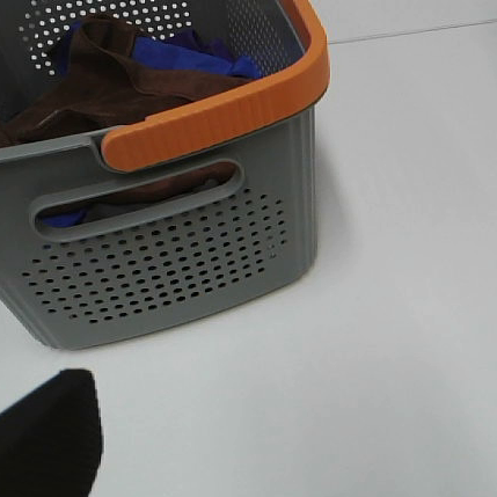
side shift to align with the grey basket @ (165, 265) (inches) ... left: 3.4
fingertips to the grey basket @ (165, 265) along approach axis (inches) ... 9.9
